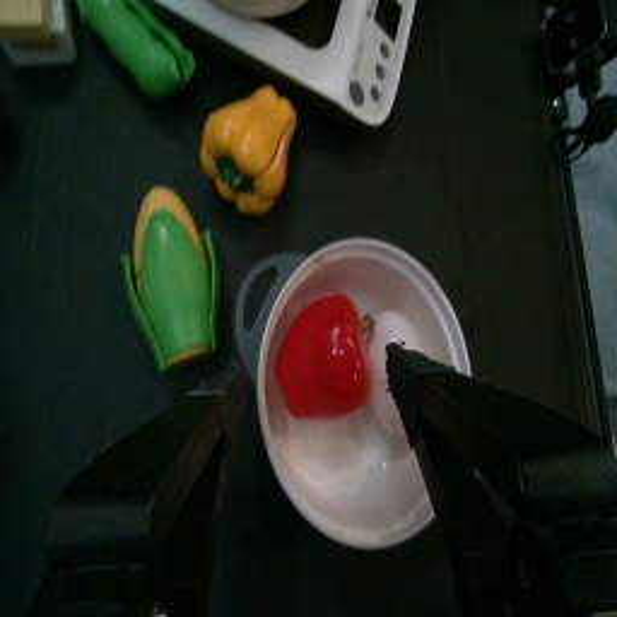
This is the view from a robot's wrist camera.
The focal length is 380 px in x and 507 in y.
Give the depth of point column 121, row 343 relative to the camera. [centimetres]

19.2

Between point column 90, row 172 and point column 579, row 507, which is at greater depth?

point column 90, row 172

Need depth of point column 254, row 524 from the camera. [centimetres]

19.8

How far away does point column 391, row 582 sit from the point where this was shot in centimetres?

21.0

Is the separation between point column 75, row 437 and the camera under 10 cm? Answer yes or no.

No

